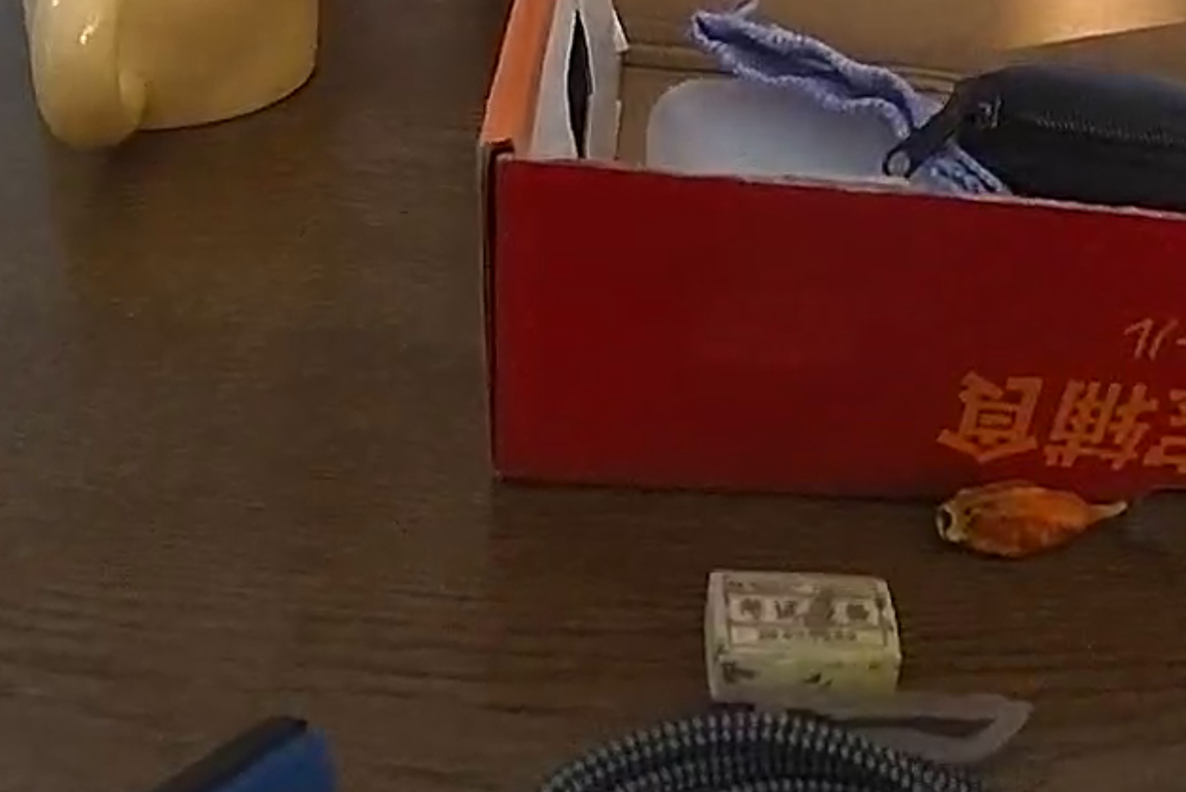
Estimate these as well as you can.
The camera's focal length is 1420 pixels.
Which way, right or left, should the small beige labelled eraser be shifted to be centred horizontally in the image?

Left.

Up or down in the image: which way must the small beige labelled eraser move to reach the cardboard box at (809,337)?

Up.

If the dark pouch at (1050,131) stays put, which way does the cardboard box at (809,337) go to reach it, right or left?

Right.

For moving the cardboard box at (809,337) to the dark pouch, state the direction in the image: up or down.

Up.

